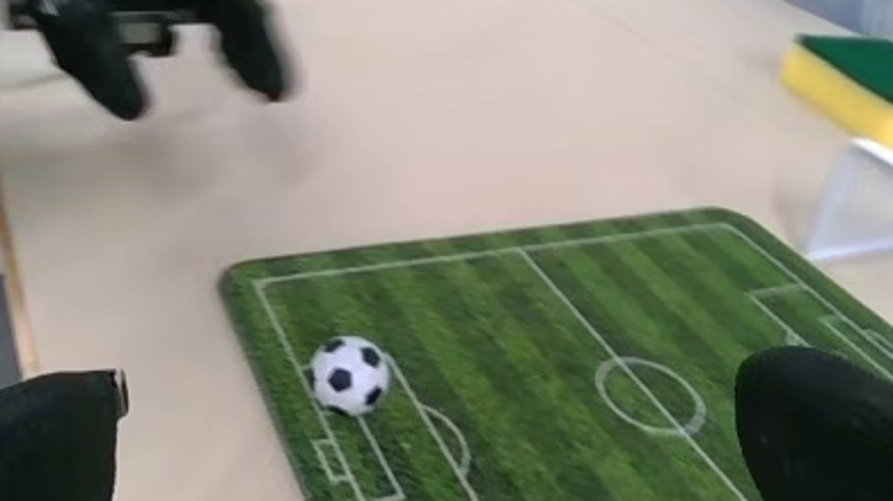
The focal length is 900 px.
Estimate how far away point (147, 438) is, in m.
0.243
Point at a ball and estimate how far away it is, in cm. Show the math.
Pixel: (349, 369)
Endpoints: (310, 376), (390, 376)
Span in pixels = 390 - 310 = 80 px
Actual span ≈ 2.3 cm
Distance = focal length × actual span / span in pixels = 900 × 2.3 / 80 = 25.9 cm
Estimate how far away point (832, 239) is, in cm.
38.7
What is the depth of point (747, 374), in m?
0.096
